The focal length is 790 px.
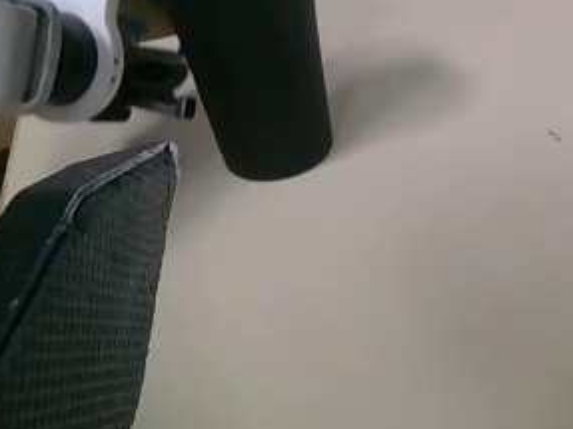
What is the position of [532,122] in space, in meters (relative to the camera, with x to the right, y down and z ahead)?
(0.129, -0.048, 0.400)

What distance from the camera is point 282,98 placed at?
14.94 inches

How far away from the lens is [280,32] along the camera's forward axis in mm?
360

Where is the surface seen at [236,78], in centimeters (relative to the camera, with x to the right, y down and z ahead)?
(-2.3, -6.4, 37.1)

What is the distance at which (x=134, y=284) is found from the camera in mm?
89

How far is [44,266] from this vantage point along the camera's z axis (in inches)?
2.77

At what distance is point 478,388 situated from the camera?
26.9cm

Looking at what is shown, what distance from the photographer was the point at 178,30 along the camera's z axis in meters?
0.368

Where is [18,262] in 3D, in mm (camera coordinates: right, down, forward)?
(-23, 4, 71)

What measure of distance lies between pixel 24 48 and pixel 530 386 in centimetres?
25.9

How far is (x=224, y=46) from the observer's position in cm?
36.1

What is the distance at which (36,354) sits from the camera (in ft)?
0.224

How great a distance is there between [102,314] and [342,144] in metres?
0.346

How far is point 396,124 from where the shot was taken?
16.76 inches

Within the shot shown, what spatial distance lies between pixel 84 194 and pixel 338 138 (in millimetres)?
353
